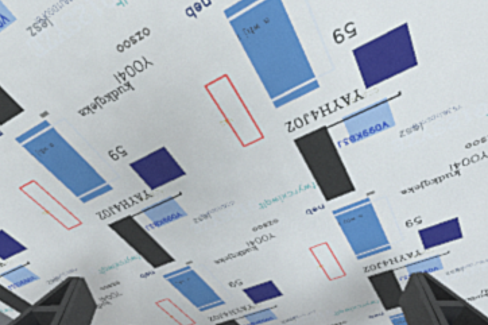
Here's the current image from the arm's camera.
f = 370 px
Question: How far across, left or right, is the point at (143,320) from the jaws? (Unit: cm)
Answer: left by 4.4 cm

Question: How far across, left or right, is the sheet of paper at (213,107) from the jaws? (Unit: cm)
Answer: left by 0.9 cm

Question: In the direction the gripper is pointing, how far off is the sheet of paper? (Unit: cm)
Answer: 2.5 cm

Question: what depth is the point at (143,320) at
(Unit: cm)
Answer: 15.7 cm

